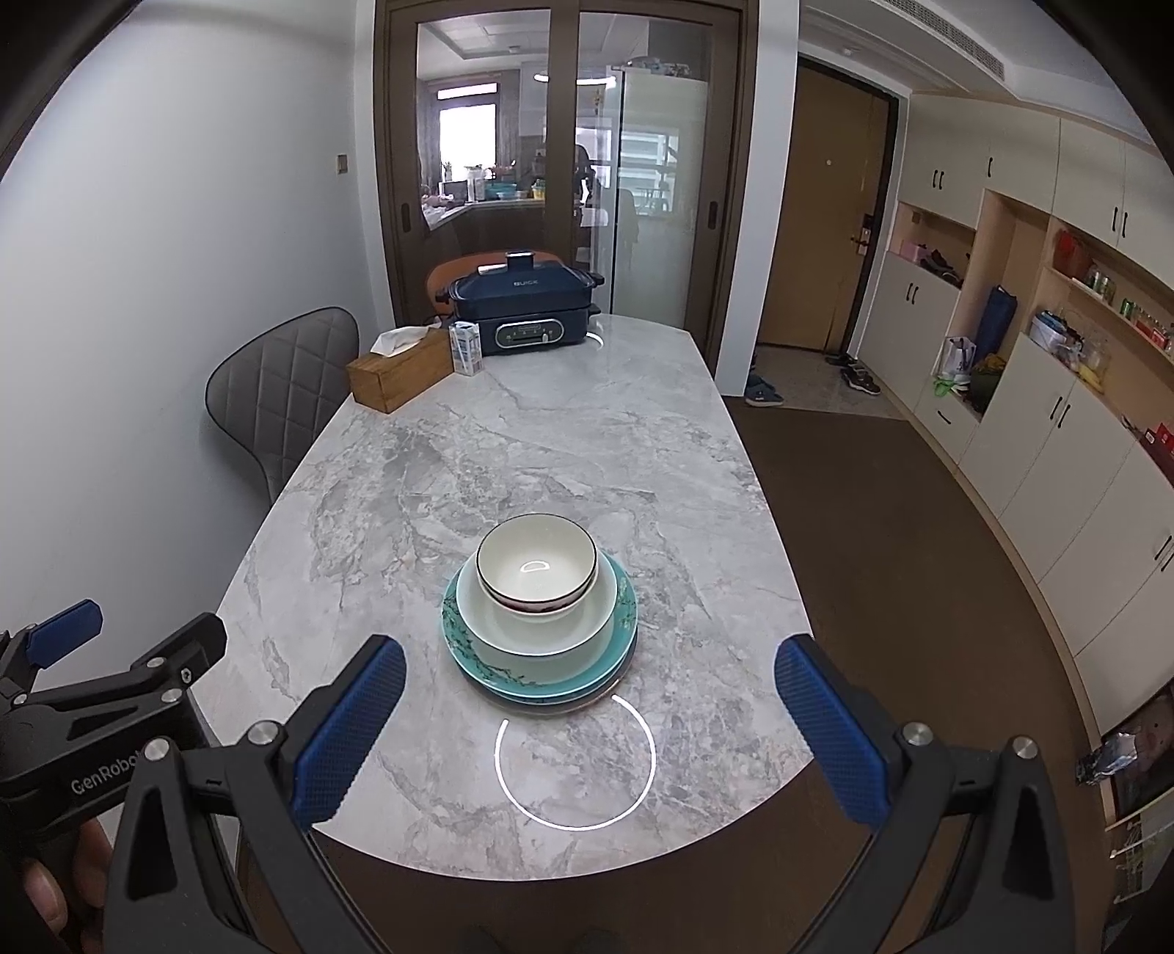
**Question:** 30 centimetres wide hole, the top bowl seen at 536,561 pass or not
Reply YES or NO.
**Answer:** YES

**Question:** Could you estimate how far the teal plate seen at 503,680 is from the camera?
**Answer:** Around 40.4 centimetres

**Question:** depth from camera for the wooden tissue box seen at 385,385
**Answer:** Around 75.9 centimetres

